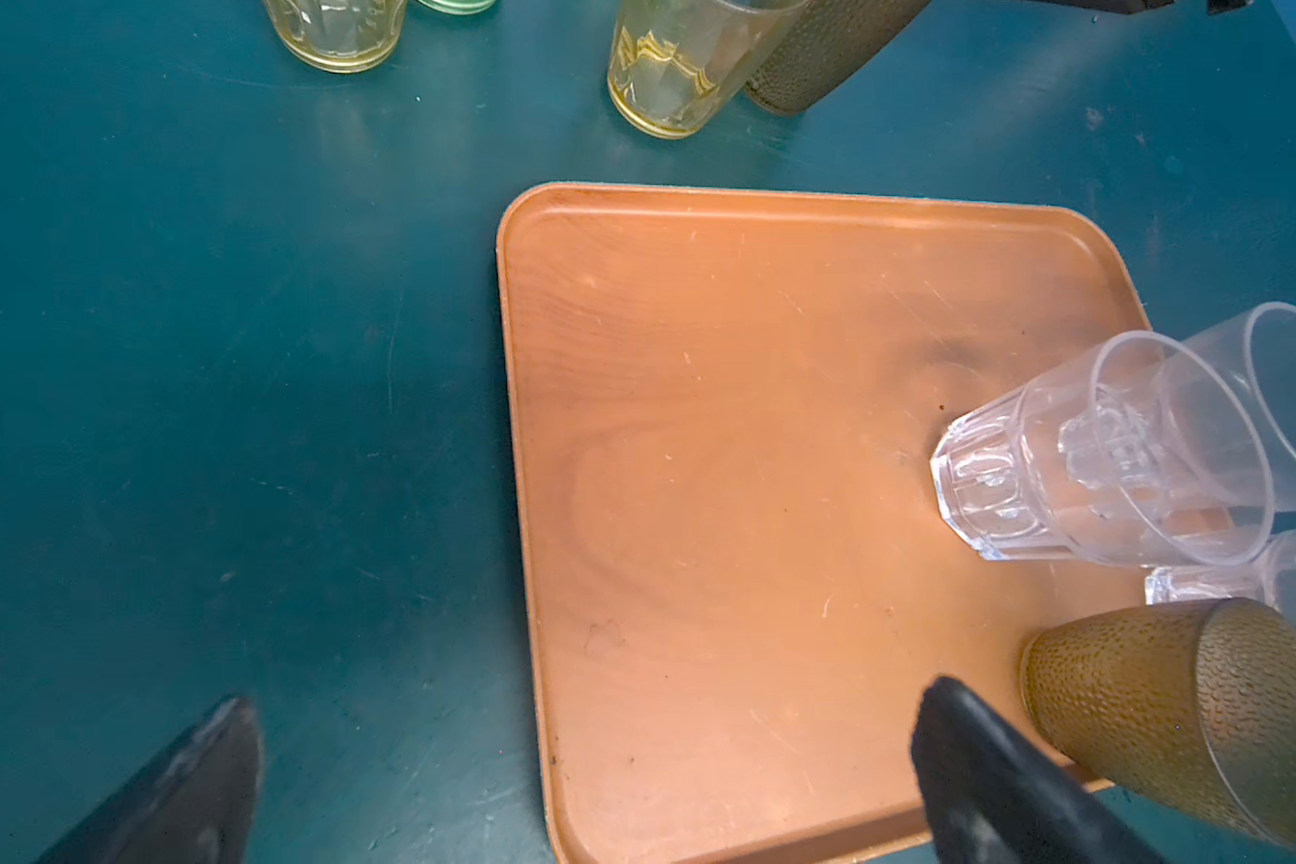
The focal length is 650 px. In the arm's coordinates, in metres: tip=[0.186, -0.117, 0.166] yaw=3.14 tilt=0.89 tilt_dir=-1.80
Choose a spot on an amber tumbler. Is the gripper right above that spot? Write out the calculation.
Amber tumbler: at (1188, 700)
Going straight down, the gripper lands at: (458, 670)
Offset right in the image: about 0.236 m
Offset up in the image: about -0.011 m
Image right, in the arm's axes = (cos(yaw), sin(yaw)) = (cos(3.14), sin(3.14)) = (-1.000, 0.002)
Image up, in the arm's axes = (-sin(yaw), cos(yaw)) = (-0.002, -1.000)
Move = offset right * image right + offset up * image up = 0.236 * (-1.000, 0.002) + (-0.011) * (-0.002, -1.000) = (-0.236, 0.011) m
New position = tip + move = (0.186, -0.117) + (-0.236, 0.011) = (-0.050, -0.106) m
Length of the move = sqrt((-0.236)^2 + 0.011^2) = 0.236 m
Lined up (within 0.02 m)? 0.236 >= 0.02, so no
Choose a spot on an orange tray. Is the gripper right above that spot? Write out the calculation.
Orange tray: at (755, 348)
Going straight down, the gripper lands at: (458, 670)
Offset right in the image: about 0.131 m
Offset up in the image: about 0.126 m
Image right, in the arm's axes = (cos(yaw), sin(yaw)) = (cos(3.14), sin(3.14)) = (-1.000, 0.002)
Image up, in the arm's axes = (-sin(yaw), cos(yaw)) = (-0.002, -1.000)
Move = offset right * image right + offset up * image up = 0.131 * (-1.000, 0.002) + 0.126 * (-0.002, -1.000) = (-0.131, -0.126) m
New position = tip + move = (0.186, -0.117) + (-0.131, -0.126) = (0.055, -0.243) m
Length of the move = sqrt((-0.131)^2 + (-0.126)^2) = 0.182 m
Lined up (within 0.02 m)? 0.182 >= 0.02, so no
